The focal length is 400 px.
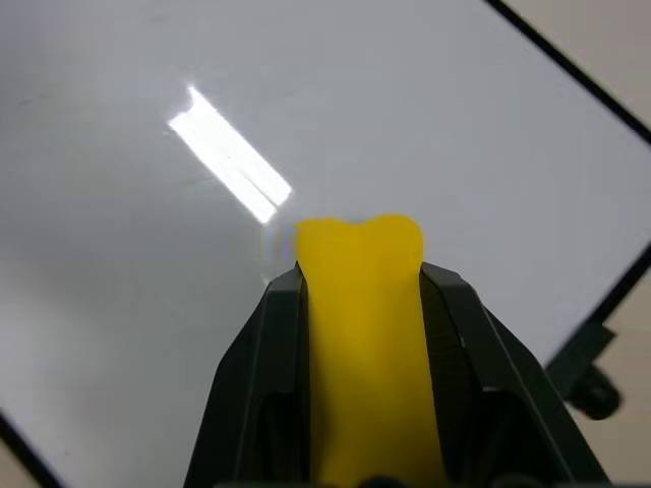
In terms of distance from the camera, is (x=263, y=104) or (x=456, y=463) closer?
(x=456, y=463)

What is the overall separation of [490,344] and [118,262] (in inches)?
3.93

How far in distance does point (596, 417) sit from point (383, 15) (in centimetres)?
13.9

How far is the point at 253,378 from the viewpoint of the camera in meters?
0.063

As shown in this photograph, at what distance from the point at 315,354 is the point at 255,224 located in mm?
49

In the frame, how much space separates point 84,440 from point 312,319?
0.069 meters

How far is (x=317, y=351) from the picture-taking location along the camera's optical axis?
0.086m

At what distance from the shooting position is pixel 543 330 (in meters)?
0.112

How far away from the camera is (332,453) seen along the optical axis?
8.1cm

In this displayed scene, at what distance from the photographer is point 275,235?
121 millimetres

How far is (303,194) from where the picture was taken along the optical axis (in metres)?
0.123

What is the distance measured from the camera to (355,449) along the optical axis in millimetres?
80

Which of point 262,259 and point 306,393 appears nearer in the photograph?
point 306,393

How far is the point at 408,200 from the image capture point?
0.411 ft

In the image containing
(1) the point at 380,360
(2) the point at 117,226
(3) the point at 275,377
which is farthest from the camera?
(2) the point at 117,226

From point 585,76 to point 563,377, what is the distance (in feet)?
0.318

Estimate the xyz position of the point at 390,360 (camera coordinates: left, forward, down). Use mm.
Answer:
(-15, 86, 25)

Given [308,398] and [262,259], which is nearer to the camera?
[308,398]

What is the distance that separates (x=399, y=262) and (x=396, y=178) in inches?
1.58

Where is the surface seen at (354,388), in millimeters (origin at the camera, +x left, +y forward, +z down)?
(-7, 84, 30)

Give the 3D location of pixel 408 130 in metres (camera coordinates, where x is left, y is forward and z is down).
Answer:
(-0.028, 0.129, -0.036)

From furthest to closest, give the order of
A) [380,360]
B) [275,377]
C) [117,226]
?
[117,226] > [380,360] > [275,377]

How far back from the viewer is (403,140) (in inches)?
5.04
